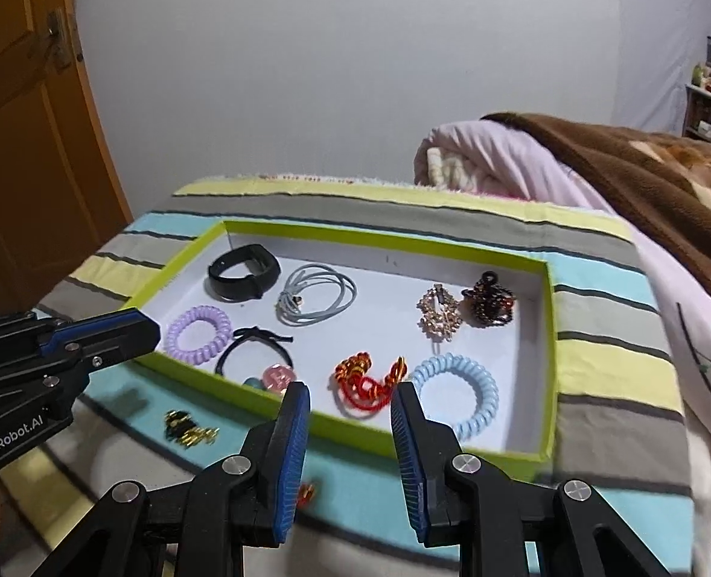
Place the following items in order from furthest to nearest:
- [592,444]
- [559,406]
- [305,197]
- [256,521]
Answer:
[305,197]
[559,406]
[592,444]
[256,521]

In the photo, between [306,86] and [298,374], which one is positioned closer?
[298,374]

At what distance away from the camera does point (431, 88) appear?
3.858 ft

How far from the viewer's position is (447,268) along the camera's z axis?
0.268 metres

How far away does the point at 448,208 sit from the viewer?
0.362m

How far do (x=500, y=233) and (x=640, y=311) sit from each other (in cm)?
14.6

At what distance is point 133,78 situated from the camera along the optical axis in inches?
37.95

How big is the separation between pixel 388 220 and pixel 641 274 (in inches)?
9.77

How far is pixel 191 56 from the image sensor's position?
97.1 cm

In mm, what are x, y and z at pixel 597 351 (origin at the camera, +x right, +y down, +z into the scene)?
(157, 40, 202)

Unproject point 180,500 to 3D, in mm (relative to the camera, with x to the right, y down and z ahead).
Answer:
(-39, 47, 66)

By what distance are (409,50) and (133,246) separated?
44.69 inches

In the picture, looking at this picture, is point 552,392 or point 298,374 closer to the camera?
point 552,392

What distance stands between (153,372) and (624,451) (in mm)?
300

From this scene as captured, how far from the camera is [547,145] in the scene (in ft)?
1.703

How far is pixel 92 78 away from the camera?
917 mm

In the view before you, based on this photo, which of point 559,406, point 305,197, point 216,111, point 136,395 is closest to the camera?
point 559,406

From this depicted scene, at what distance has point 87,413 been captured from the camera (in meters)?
0.199

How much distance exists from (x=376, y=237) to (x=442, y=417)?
145 mm

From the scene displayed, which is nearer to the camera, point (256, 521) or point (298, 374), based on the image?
point (256, 521)

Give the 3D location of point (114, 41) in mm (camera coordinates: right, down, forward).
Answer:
(-815, -860, 859)

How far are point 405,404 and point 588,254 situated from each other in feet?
0.884

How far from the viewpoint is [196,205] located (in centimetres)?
44.0
